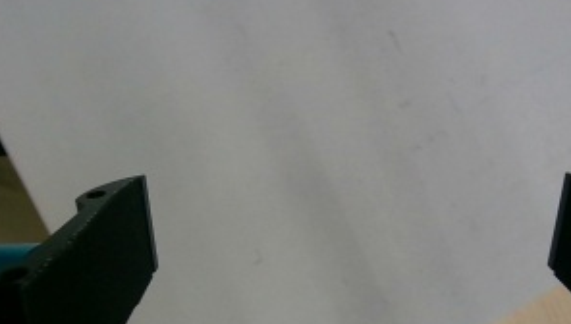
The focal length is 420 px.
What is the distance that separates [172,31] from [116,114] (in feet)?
0.198

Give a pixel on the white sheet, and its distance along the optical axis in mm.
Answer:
(332, 78), 256 mm

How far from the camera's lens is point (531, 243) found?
25.1cm

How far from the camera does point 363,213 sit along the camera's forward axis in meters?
0.252

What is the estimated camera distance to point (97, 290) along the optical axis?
78mm

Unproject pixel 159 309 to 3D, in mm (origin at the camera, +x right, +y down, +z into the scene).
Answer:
(-74, 87, 251)

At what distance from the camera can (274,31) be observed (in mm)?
258

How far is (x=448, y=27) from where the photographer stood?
25.7 cm

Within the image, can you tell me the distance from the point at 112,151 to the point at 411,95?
0.184 metres

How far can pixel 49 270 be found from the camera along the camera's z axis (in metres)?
0.065

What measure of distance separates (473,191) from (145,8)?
0.230 m

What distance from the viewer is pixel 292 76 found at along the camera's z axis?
256 mm

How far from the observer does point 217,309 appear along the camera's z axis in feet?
0.822

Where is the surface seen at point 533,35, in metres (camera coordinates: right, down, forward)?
(0.157, -0.080, 0.256)

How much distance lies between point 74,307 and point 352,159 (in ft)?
0.656
